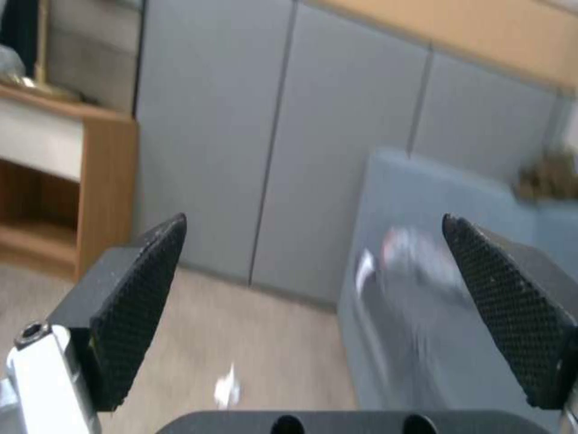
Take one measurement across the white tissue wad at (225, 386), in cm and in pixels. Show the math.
Real span ≈ 7.1 cm
Opposite edges: (215, 386), (240, 386)
Span in pixels = 240 − 215 = 25 px
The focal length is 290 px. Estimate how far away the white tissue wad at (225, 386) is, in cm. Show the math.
Depth = focal length × real span ÷ span in pixels = 290 × 7.1 ÷ 25 = 82.4 cm
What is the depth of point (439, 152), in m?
1.294
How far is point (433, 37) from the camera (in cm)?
120.8
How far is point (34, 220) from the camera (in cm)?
116.3
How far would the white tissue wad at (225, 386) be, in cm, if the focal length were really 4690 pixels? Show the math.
Depth = focal length × real span ÷ span in pixels = 4690 × 7.1 ÷ 25 = 1332.0 cm
